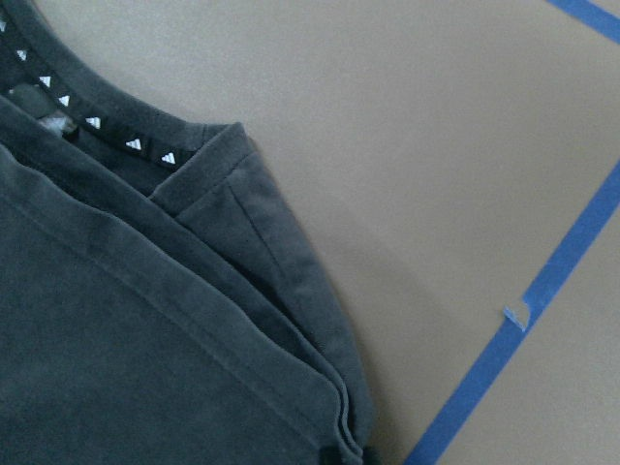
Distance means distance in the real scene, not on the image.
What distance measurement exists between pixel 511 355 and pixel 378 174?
0.092m

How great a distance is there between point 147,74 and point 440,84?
0.449 feet

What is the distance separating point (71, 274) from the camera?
198mm

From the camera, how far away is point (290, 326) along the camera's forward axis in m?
0.183

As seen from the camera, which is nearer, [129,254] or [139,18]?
[129,254]

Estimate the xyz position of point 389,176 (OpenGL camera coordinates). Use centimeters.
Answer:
(3.4, 2.4, -19.6)

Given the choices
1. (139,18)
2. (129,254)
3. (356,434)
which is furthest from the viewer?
(139,18)

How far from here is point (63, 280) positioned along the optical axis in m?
0.198

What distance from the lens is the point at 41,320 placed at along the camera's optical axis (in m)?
0.195

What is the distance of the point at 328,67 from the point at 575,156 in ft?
0.375

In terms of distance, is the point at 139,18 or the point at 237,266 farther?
the point at 139,18

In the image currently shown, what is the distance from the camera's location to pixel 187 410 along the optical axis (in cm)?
17.9

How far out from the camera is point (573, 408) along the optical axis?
0.581 feet

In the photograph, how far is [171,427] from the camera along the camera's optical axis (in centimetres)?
17.8

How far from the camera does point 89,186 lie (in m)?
0.202

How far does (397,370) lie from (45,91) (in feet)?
0.679

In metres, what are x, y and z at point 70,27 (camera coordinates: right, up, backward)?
(-0.120, 0.101, -0.222)

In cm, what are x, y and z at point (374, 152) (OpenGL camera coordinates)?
(2.8, 3.5, -19.8)

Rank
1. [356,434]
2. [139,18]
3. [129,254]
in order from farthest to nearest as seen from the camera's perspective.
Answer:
[139,18]
[129,254]
[356,434]

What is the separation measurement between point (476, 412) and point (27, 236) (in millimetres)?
207

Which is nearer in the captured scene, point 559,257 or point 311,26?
point 559,257

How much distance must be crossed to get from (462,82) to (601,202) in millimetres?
77

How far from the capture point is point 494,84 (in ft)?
0.650
